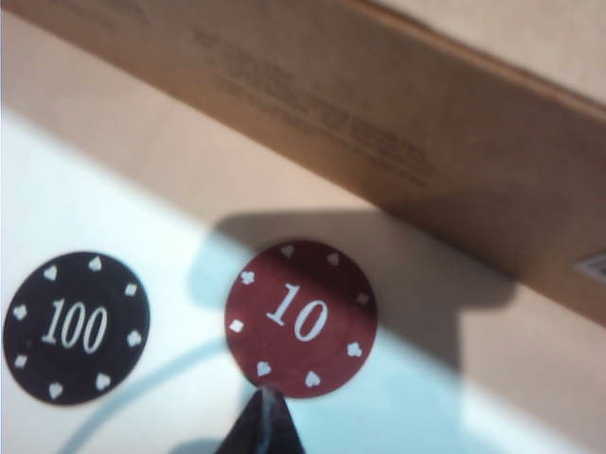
If I'm looking through this camera, how far away is the dark red chip at (302, 318)? Answer in cm. No need to be exact.
Answer:
about 11 cm
How much distance separates the camera from the rectangular box at (398, 123)? Answer in cm. No need to be exact.
Answer:
about 7 cm
What's the depth of the black chip at (76, 326) in this frame? Answer in cm. No need to be exact.
Answer:
about 11 cm
Quick check: how far is the dark red chip at (302, 318) from the black chip at (76, 326)? Answer in cm. No need to be exact.
Answer:
about 6 cm
